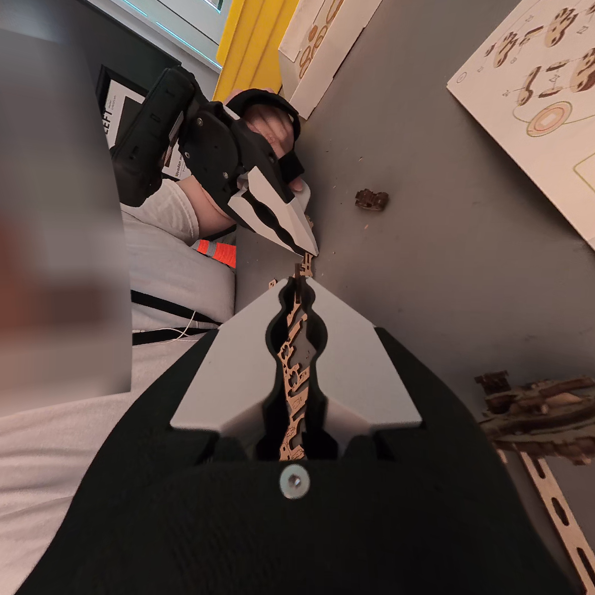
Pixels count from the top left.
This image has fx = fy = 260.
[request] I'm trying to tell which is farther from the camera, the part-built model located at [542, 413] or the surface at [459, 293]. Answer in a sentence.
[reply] In this photo, of the part-built model located at [542, 413] and the surface at [459, 293], the more distant one is the surface at [459, 293].
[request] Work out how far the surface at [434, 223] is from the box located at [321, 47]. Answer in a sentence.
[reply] In the real scene, the surface at [434, 223] and the box located at [321, 47] are separated by 275 millimeters, point to point.
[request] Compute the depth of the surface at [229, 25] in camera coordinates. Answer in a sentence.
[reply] Looking through the camera, the surface at [229, 25] is about 545 millimeters away.
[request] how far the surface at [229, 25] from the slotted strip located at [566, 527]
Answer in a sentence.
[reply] The distance from the surface at [229, 25] to the slotted strip located at [566, 527] is 823 millimeters.
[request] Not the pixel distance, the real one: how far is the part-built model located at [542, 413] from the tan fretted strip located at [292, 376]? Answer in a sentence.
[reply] The estimated distance from the tan fretted strip located at [292, 376] to the part-built model located at [542, 413] is 210 millimeters.
